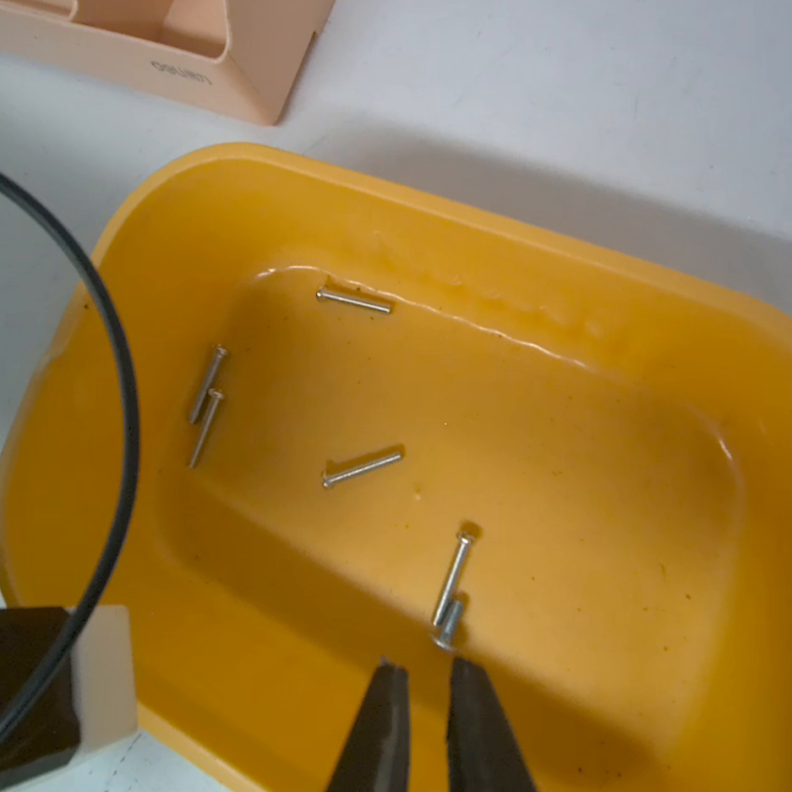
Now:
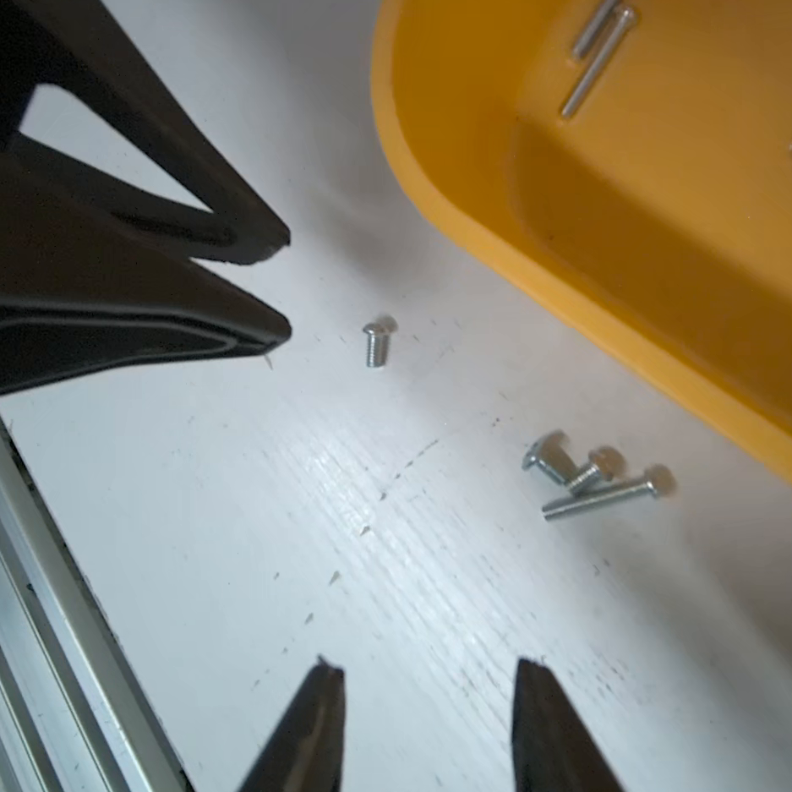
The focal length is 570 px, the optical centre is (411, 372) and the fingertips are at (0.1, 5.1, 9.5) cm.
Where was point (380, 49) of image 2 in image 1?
out of view
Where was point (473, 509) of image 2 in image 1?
[174, 785]
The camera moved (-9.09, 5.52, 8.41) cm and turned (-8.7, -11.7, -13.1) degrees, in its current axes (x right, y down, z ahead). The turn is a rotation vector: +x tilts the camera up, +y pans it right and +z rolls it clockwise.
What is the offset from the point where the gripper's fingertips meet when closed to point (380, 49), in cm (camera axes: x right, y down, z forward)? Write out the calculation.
Match in image 1: out of view, so can't triangulate
Depth ≈ 12.5 cm
Right of the camera ≈ -0.7 cm
Down from the camera ≈ -6.6 cm
Offset = (right, down, depth) - fingertips = (-0.7, -6.6, 12.5) - (0.1, 5.1, 9.5) = (-0.8, -11.7, 3.0) cm
Would closing now pinch that exact spot? no
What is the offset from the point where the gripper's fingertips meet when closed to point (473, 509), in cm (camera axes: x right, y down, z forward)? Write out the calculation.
Match in image 1: (174, 785)
Lens distortion: small
Corrected for the turn = (174, 785) rotated by (8.7, 11.7, 13.1) degrees = (250, 602)
Parallax in x = 250 - 473 = -223 px
Pixels from centre = 250 - 411 = -161 px
Depth = (focal length · move right - pixels from centre · move ahead) / parallax = (570 · (-9.09) - (-161) · 8.41) / (-223) = (-5181.3 - (-1354.01)) / (-223) = -3827.29 / (-223) = 17.2 cm
Right of the camera ≈ 1.9 cm
Down from the camera ≈ 3.8 cm
Offset = (right, down, depth) - fingertips = (1.9, 3.8, 17.2) - (0.1, 5.1, 9.5) = (1.8, -1.3, 7.7) cm
Would closing now pinch that exact spot? no
